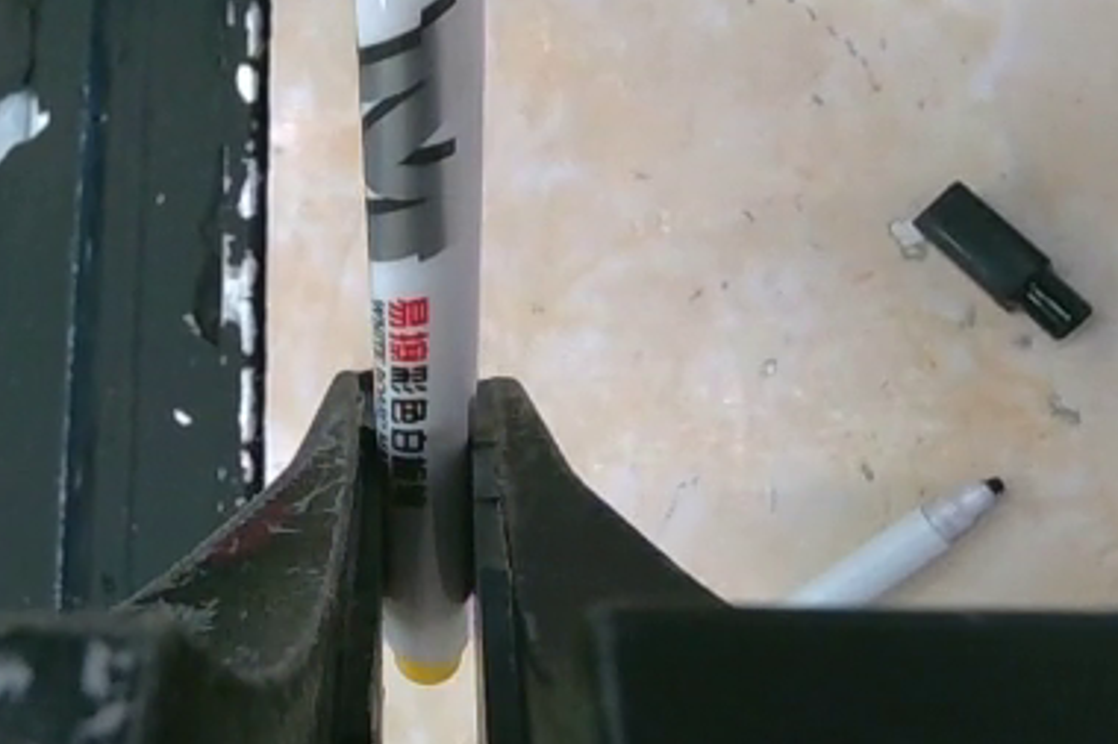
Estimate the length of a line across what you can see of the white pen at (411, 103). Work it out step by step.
Physical size ≈ 1.0 cm
Endpoints: (361, 105), (482, 101)
Size in the image = √((482 − 361)² + (105 − 101)²) = 121 px
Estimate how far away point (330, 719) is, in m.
0.070
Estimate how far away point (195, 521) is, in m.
0.303
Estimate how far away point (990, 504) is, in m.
0.212
